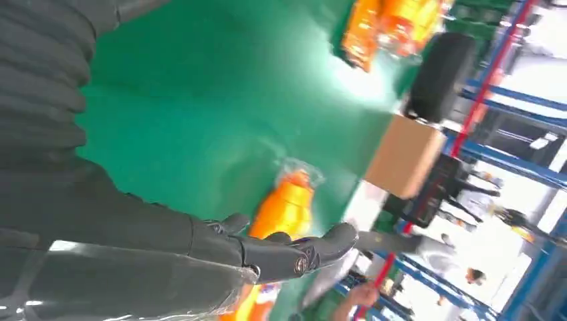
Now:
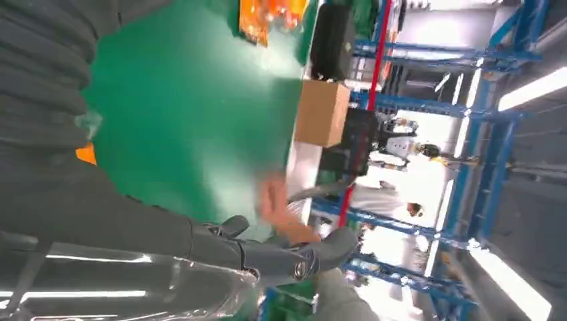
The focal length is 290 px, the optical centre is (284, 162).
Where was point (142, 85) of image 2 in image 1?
[204, 98]
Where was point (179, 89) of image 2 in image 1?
[250, 108]
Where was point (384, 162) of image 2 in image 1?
[451, 215]
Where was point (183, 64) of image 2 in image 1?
[263, 79]
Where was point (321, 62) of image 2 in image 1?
[419, 97]
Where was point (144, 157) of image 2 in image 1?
[183, 185]
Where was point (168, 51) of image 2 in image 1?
[248, 60]
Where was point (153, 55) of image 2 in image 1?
[227, 63]
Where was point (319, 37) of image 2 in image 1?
[426, 70]
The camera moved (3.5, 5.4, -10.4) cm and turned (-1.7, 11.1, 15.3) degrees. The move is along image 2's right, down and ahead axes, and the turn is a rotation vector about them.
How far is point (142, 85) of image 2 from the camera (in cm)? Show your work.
Match in image 1: (204, 98)
Lens distortion: small
With the camera's turn undone = (204, 98) rotated by (1.7, -11.1, -15.3) degrees = (122, 117)
Shift in y = 117 - 85 = 32 px
Pixels from centre = 117 - 162 = -45 px
Depth = (focal length × move down - pixels from centre × move ahead) / shift = (290 × 5.4 - (-45) × (-10.4)) / 32 = (1566 - 468) / 32 = 1098 / 32 = 34.3 cm
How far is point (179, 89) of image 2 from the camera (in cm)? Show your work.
Match in image 1: (250, 108)
Lens distortion: small
With the camera's turn undone = (250, 108) rotated by (1.7, -11.1, -15.3) degrees = (176, 116)
Shift in y = 116 - 89 = 27 px
Pixels from centre = 116 - 162 = -46 px
Depth = (focal length × move down - pixels from centre × move ahead) / shift = (290 × 5.4 - (-46) × (-10.4)) / 27 = (1566 - 478.4) / 27 = 1087.6 / 27 = 40.3 cm
